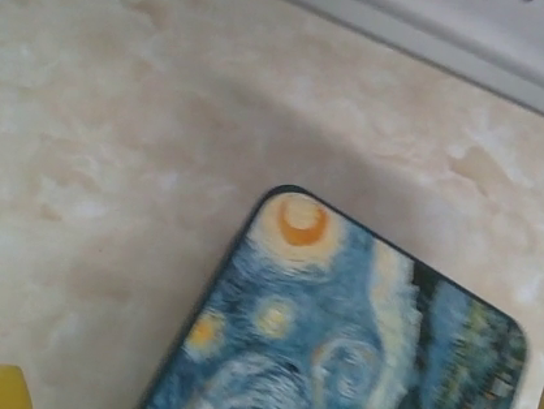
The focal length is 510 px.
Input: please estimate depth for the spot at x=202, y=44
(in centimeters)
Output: 28.7 centimeters
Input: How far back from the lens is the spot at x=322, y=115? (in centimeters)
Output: 29.5 centimeters
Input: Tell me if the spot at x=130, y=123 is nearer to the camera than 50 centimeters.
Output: Yes
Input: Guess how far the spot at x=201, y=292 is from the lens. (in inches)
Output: 10.0 inches
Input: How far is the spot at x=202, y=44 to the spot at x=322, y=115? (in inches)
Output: 3.1 inches
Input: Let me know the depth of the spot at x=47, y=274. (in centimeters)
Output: 23.8 centimeters
